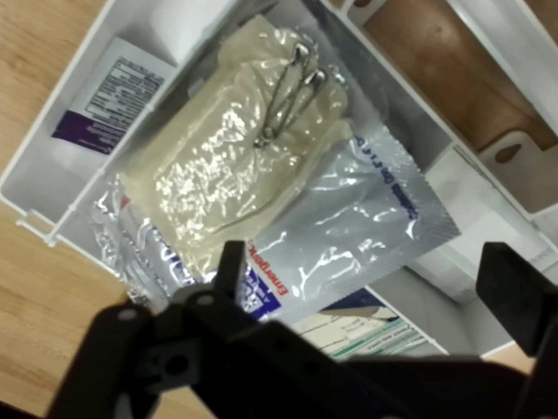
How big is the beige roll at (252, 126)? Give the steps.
Physical size ≈ 9.6 cm
Edge pixels: (158, 228), (317, 57)
Size in the image = √((317 - 158)² + (228 - 57)²) = 233 px
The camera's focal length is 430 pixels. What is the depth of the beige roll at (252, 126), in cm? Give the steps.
Depth = focal length · physical size / size in the image = 430 · 9.6 / 233 = 17.7 cm
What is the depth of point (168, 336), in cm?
10.8
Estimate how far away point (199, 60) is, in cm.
17.8
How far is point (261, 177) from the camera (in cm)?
16.7
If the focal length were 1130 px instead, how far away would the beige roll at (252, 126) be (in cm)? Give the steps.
Depth = focal length · physical size / size in the image = 1130 · 9.6 / 233 = 46.6 cm
